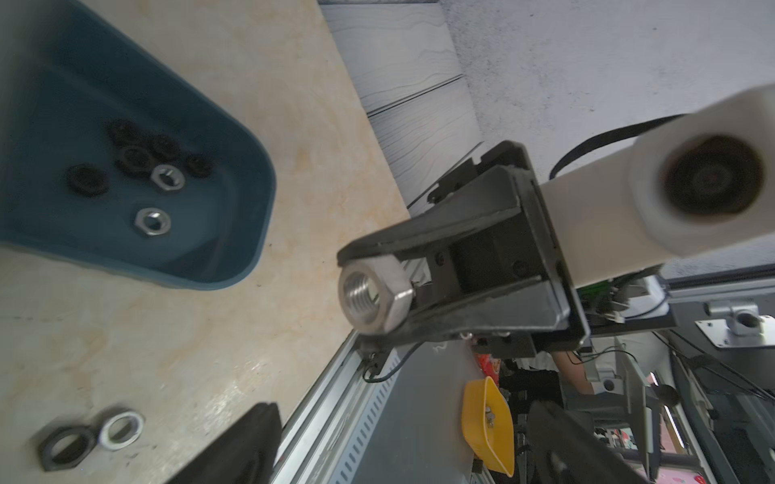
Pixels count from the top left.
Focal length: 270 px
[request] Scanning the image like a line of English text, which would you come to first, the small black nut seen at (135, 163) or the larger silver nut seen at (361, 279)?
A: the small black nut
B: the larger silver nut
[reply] A
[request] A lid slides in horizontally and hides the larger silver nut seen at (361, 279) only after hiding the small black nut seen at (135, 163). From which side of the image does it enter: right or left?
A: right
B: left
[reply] B
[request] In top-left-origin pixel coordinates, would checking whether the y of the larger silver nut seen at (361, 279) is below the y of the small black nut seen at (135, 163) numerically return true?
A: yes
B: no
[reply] B
